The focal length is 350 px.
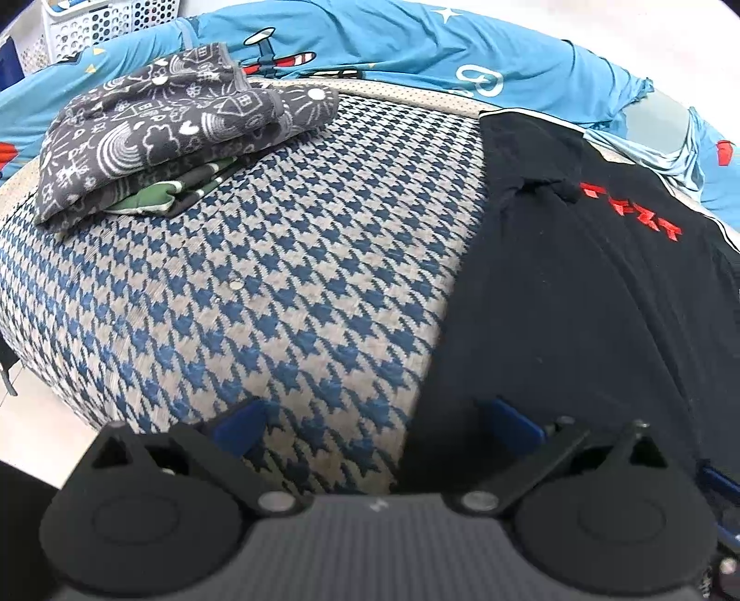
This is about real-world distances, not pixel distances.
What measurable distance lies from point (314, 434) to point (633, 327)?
0.231 metres

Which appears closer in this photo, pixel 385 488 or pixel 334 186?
pixel 385 488

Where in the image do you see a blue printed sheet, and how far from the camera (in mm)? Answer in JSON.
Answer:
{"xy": [416, 41], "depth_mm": 412}

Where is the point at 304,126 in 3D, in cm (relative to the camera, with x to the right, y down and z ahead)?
(-7.4, -19.3, 30.1)

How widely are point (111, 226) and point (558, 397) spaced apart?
35.6 centimetres

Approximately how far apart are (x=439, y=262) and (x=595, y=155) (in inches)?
12.13

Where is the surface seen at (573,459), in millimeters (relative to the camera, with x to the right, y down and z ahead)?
(53, 38, 77)

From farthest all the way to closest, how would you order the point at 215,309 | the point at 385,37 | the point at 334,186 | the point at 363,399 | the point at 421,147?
the point at 385,37, the point at 421,147, the point at 334,186, the point at 215,309, the point at 363,399

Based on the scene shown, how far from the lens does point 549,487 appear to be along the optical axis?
61 millimetres

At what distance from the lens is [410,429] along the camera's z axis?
6.11 inches

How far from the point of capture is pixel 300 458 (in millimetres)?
153

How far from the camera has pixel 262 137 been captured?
0.276m

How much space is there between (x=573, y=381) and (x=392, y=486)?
0.119 metres

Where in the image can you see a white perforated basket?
(92, 23)

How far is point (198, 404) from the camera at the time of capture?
6.34 inches

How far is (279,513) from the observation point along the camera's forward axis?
0.057 meters

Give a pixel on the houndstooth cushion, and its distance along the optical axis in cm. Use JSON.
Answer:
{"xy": [258, 295], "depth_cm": 20.1}

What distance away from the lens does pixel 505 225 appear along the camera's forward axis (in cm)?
25.1

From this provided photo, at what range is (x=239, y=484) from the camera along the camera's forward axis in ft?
0.213

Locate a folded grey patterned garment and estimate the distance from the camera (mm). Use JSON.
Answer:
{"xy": [152, 138], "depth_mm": 196}

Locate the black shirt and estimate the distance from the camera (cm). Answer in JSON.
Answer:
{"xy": [578, 295], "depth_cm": 21.8}

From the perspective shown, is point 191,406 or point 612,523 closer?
point 612,523
